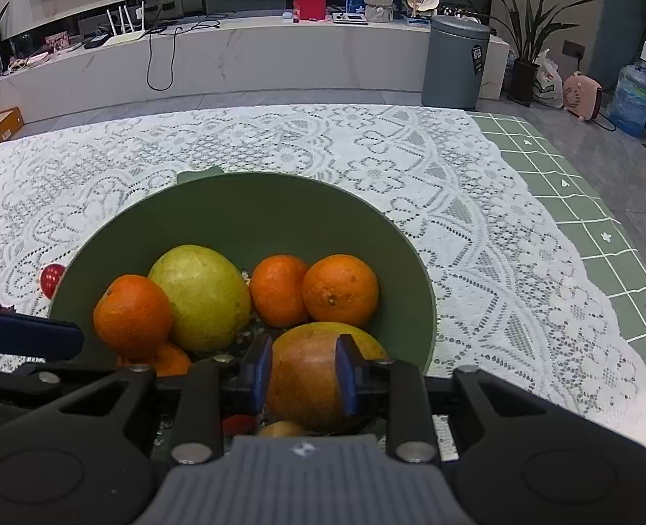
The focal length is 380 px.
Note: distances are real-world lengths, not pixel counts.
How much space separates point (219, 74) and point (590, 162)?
1677 mm

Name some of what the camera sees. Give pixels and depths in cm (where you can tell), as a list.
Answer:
- green bowl [249, 220]: 25.3 cm
- white lace cloth [489, 235]
- green gridded mat [617, 245]: 32.7 cm
- mango [311, 377]: 17.3 cm
- grey bin [455, 61]: 129.3 cm
- green pear [201, 296]: 20.9 cm

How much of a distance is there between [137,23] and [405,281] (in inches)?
75.81

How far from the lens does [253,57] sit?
4.798 ft

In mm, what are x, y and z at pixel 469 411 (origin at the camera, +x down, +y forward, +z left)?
(32, 73, -31)

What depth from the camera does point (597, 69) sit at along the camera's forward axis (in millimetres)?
1668

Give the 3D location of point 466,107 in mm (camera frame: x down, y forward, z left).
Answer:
(-645, 1443, -610)

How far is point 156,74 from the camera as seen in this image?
57.40 inches

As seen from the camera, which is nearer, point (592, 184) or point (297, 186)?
point (297, 186)

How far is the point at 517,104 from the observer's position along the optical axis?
163.9 centimetres

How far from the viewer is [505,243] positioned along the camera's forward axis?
12.79 inches

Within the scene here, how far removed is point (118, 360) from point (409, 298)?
0.167 m

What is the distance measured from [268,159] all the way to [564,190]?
353 mm

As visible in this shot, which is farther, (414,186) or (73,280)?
(414,186)

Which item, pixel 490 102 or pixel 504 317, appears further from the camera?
pixel 490 102

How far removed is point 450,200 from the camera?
0.363 meters

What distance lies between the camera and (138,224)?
0.734 ft

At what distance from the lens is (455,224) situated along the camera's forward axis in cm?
33.8
